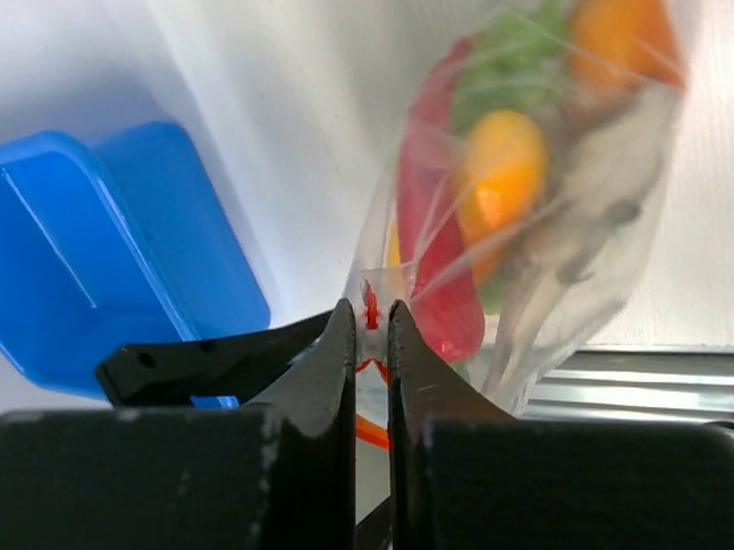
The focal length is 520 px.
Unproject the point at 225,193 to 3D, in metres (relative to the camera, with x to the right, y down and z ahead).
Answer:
(-0.135, -0.078, 0.497)

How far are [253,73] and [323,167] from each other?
91 millimetres

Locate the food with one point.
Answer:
(503, 171)

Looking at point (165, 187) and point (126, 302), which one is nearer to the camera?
point (165, 187)

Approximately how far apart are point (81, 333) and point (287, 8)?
0.527 m

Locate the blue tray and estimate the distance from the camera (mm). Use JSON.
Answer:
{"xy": [80, 263], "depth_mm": 666}

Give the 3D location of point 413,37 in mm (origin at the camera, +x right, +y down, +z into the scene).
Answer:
(31, -160, 348)

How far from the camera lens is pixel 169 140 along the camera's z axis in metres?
0.453

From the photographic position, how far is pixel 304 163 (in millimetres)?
442

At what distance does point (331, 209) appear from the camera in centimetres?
45.8

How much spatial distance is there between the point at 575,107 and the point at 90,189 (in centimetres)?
50.7

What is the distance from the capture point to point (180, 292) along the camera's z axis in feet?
1.419

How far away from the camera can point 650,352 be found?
412 mm

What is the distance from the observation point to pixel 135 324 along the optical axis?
2.242 ft

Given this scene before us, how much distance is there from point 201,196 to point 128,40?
0.143 m

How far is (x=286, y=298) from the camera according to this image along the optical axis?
0.548 meters

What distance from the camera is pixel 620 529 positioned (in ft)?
0.097

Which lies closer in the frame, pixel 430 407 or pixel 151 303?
pixel 430 407

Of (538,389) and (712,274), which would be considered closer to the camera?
(712,274)
